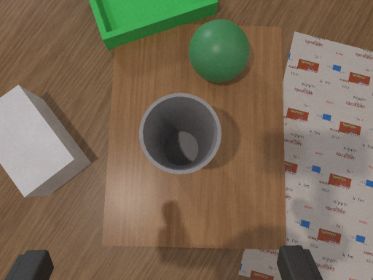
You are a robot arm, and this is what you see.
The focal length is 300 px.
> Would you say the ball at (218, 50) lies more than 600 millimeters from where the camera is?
no
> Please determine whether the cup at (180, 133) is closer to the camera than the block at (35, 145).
no
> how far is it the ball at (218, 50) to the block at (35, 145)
20.3 centimeters
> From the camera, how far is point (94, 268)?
32.5 centimeters
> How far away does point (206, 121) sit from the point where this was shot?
26.3 centimeters
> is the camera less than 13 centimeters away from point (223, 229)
no
